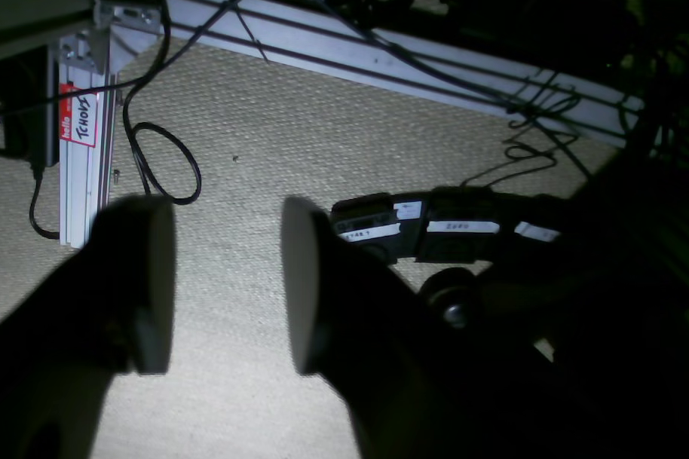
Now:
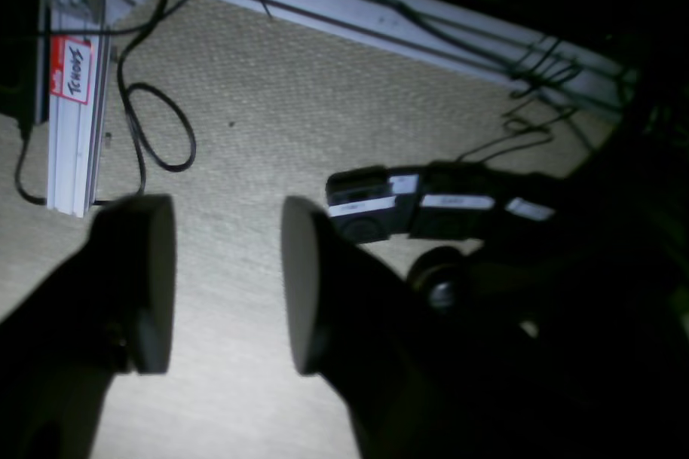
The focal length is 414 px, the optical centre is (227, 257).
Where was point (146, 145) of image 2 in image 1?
[153, 179]
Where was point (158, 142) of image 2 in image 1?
[165, 177]
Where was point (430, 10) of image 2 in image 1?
[423, 50]
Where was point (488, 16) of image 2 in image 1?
[482, 52]
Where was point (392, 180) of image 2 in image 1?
[396, 206]
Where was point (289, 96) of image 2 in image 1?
[290, 131]
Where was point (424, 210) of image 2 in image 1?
[430, 235]
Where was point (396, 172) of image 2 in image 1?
[400, 199]
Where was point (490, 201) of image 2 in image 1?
[495, 225]
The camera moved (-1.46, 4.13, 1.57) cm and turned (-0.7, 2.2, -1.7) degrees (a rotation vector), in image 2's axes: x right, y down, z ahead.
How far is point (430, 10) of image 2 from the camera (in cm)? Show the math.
Match in image 1: (423, 50)
Lens distortion: small
Without the rotation = (423, 50) rotated by (0.7, -2.2, 1.7) degrees = (411, 53)
Parallax in y = 53 - 10 = 43 px
Pixels from centre = 53 - 257 = -204 px
Depth = (focal length · move down - pixels from centre · move ahead) / parallax = (414 · 4.13 - (-204) · 1.57) / 43 = (1709.82 - (-320.28)) / 43 = 2030.1 / 43 = 47.2 cm
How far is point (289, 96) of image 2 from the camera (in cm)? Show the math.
Match in image 1: (290, 131)
Lens distortion: small
Without the rotation = (290, 131) rotated by (0.7, -2.2, 1.7) degrees = (278, 128)
Parallax in y = 128 - 96 = 32 px
Pixels from centre = 128 - 257 = -129 px
Depth = (focal length · move down - pixels from centre · move ahead) / parallax = (414 · 4.13 - (-129) · 1.57) / 32 = (1709.82 - (-202.53)) / 32 = 1912.35 / 32 = 59.8 cm
